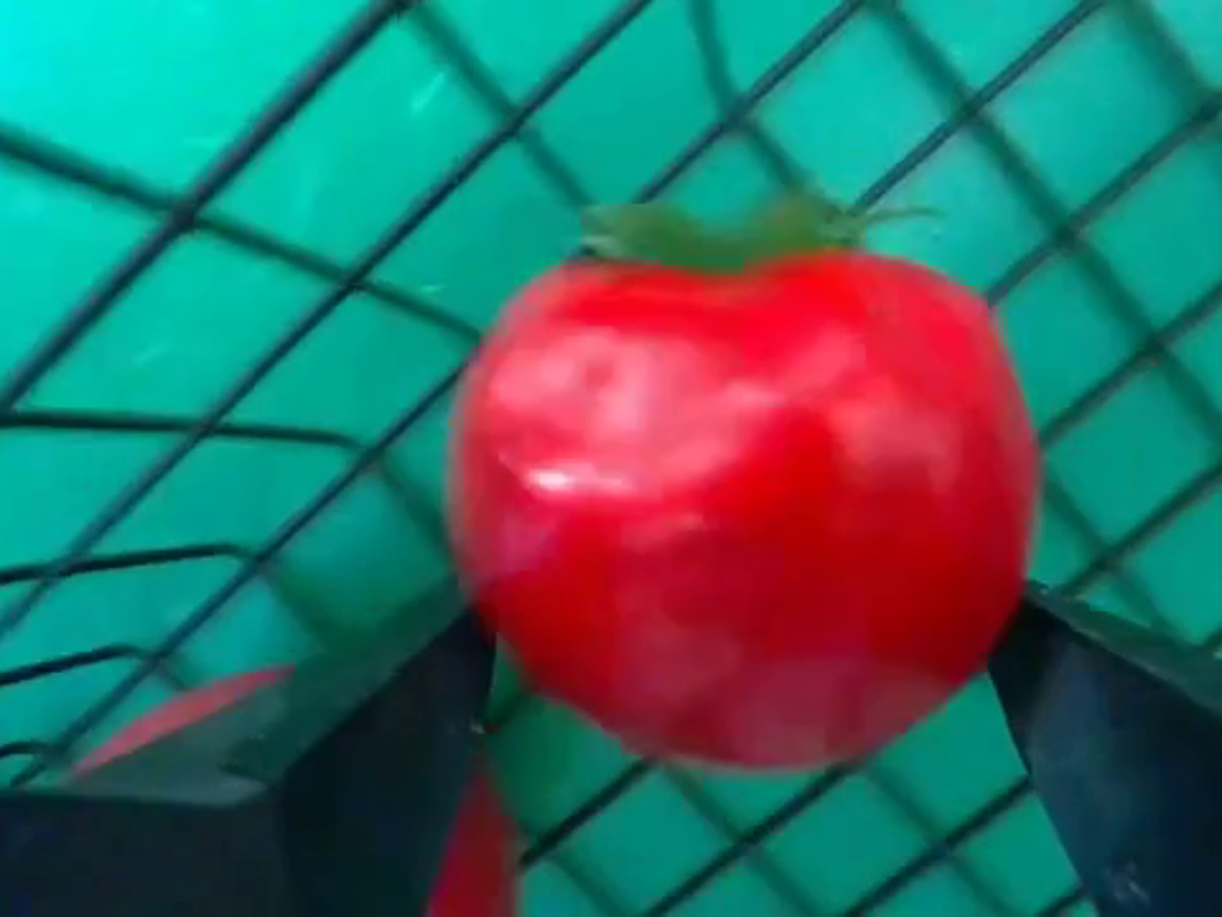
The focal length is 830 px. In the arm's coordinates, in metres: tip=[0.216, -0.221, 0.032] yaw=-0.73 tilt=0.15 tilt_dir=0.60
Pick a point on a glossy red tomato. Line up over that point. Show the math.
Glossy red tomato: pixel (737, 510)
Where the gripper would land: (745, 612)
Offset right in the image: about -0.004 m
Offset up in the image: about 0.021 m
Image right, in the arm's axes = (cos(yaw), sin(yaw)) = (cos(-0.73), sin(-0.73)) = (0.745, -0.667)
Image up, in the arm's axes = (-sin(yaw), cos(yaw)) = (0.667, 0.745)
Move = offset right * image right + offset up * image up = -0.004 * (0.745, -0.667) + 0.021 * (0.667, 0.745) = (0.011, 0.018) m
New position = tip + move = (0.216, -0.221) + (0.011, 0.018) = (0.227, -0.203) m
Distance to move = sqrt(0.011^2 + 0.018^2) = 0.021 m
Lined up to begin with (within 0.02 m)? 0.021 >= 0.02, so no
